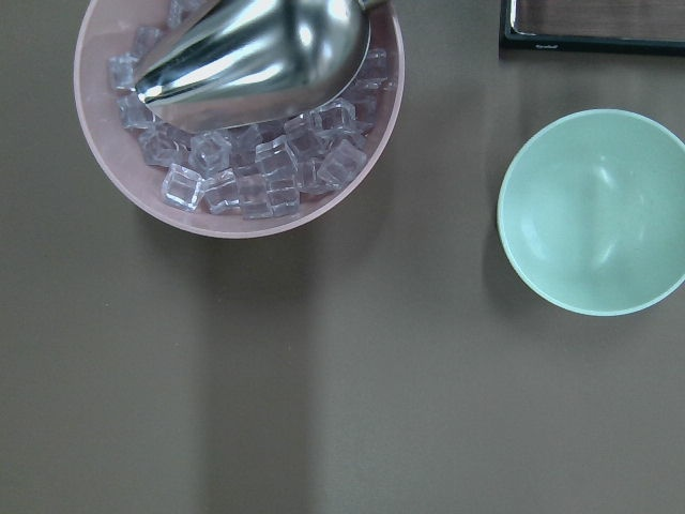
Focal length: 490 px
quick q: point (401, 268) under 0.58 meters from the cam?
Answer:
yes
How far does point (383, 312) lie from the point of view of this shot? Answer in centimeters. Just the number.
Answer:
39
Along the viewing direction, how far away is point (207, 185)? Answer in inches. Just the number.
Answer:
13
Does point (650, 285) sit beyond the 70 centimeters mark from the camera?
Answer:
no
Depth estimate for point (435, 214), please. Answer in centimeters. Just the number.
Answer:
39
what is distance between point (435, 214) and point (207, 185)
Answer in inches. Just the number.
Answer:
7
